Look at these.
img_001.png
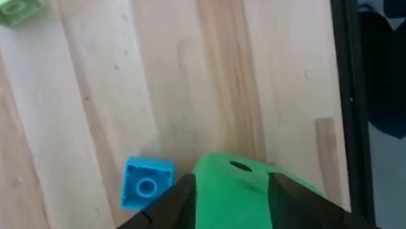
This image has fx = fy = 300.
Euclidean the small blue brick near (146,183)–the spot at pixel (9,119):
10 centimetres
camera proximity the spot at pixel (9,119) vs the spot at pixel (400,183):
the spot at pixel (9,119)
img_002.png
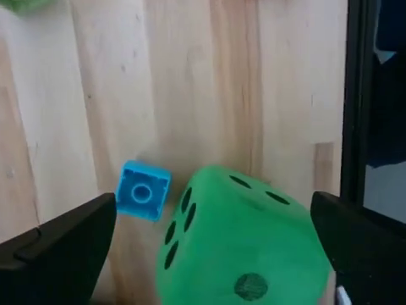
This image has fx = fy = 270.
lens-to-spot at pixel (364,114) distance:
21 centimetres
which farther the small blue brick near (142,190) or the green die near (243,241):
the small blue brick
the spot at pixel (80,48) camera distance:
18 centimetres
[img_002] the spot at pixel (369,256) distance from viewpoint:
8 centimetres
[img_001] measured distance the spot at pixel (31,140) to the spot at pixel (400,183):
29 centimetres
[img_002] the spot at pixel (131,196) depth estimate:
18 centimetres
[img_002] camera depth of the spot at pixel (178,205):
19 centimetres
